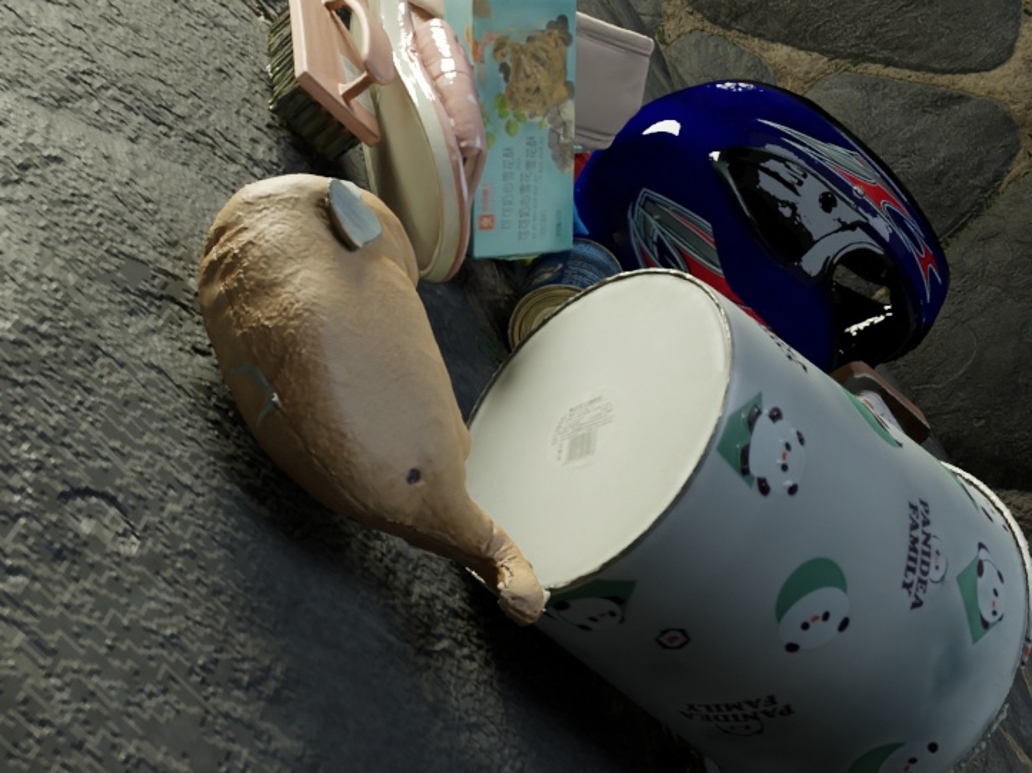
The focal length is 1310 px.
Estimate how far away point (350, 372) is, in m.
0.532
